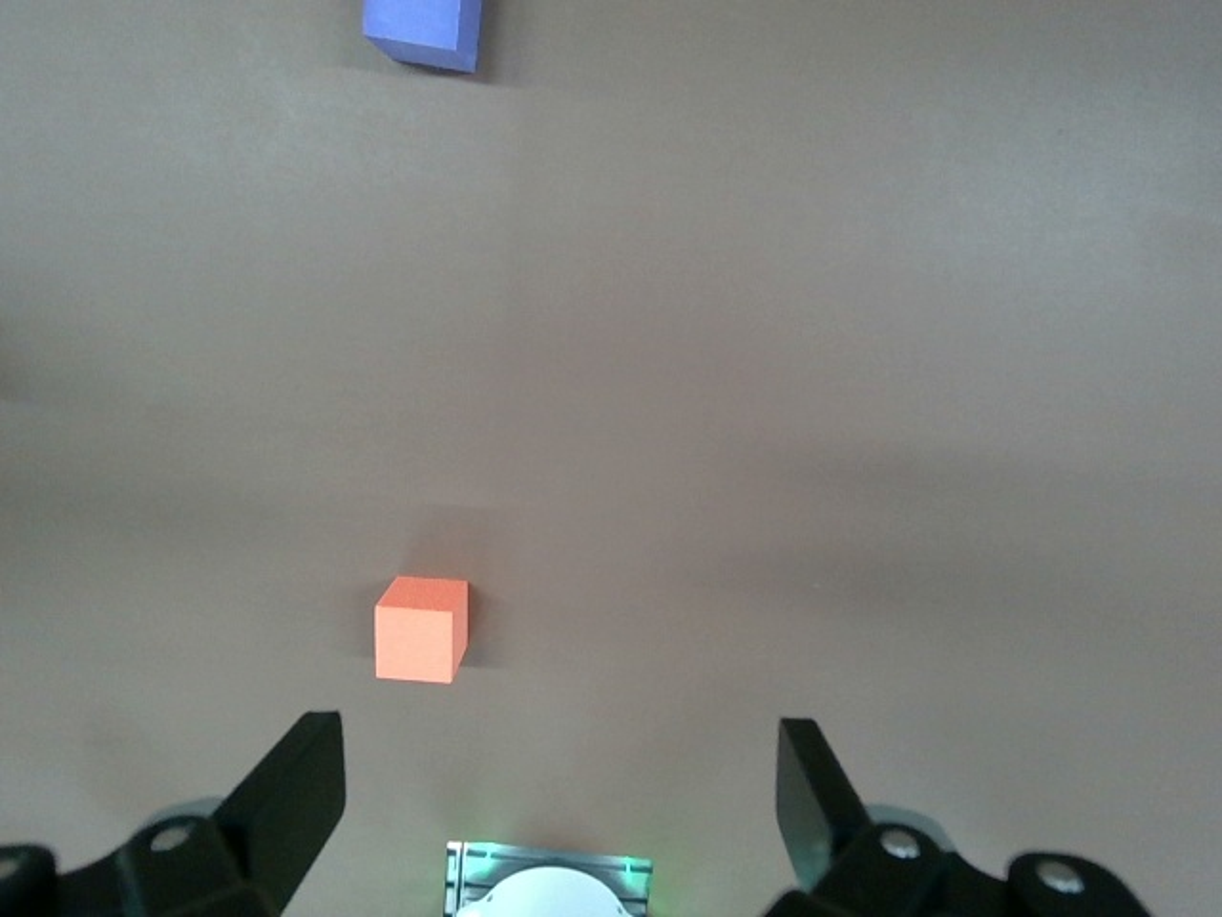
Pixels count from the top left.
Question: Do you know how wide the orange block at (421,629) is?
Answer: Roughly 77 mm.

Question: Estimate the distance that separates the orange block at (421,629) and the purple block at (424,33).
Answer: I'd say 413 mm.

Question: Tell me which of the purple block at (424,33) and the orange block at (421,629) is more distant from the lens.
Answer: The farther one is the orange block.

